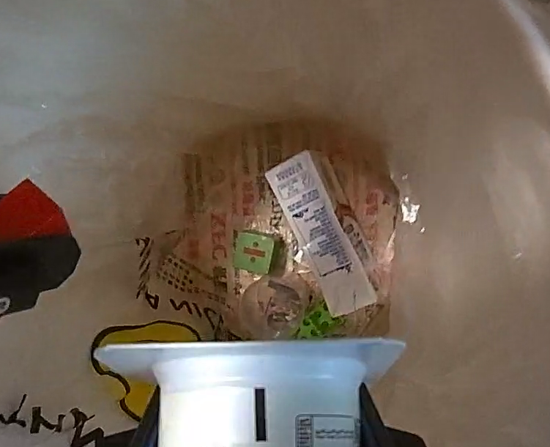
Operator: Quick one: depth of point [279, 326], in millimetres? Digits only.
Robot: 349
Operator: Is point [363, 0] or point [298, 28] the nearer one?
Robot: point [363, 0]
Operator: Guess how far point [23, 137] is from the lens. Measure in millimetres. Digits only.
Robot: 172
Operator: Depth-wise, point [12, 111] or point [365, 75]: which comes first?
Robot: point [12, 111]
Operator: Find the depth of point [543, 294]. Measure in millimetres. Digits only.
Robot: 101
